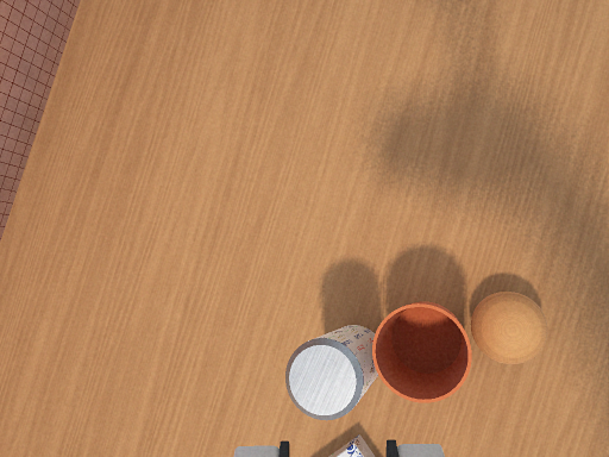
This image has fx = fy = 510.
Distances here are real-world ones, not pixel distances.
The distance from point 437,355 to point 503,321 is 80 millimetres.
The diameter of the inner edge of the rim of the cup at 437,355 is 62 millimetres.
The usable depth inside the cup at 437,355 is 102 millimetres.
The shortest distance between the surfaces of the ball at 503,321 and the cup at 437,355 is 5 millimetres.
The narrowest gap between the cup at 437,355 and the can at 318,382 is 5 millimetres.
